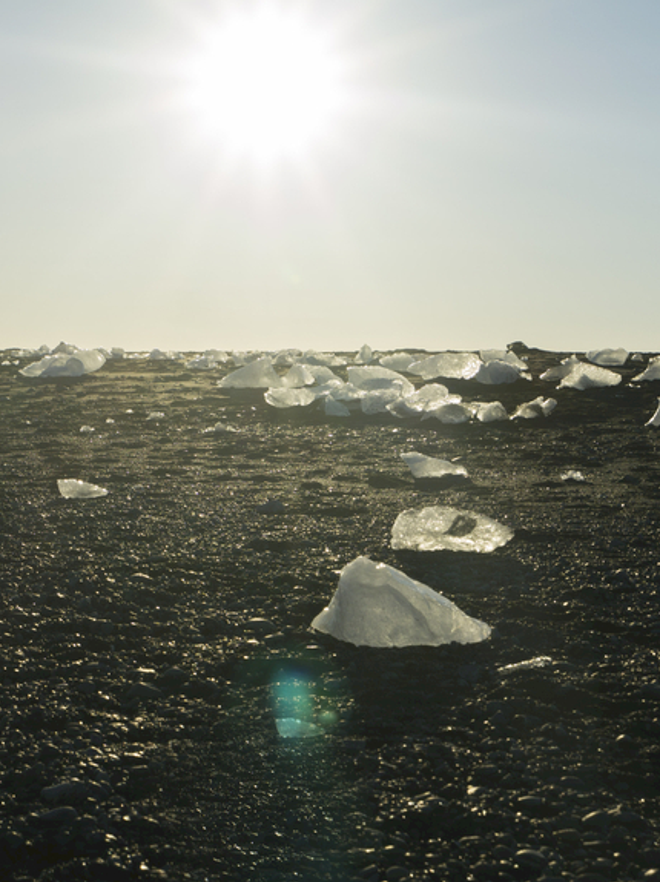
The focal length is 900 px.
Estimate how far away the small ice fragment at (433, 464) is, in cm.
466.4
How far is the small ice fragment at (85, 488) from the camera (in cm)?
416.0
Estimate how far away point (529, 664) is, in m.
2.16
